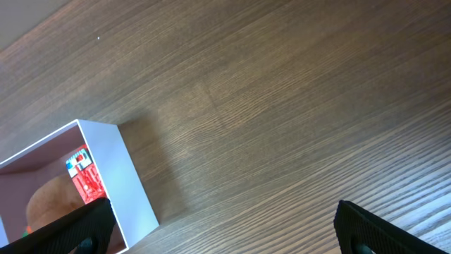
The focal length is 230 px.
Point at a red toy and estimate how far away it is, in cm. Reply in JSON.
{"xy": [83, 173], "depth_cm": 33.3}
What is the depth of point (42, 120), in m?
0.435
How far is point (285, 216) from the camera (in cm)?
34.6
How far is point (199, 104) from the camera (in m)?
0.385
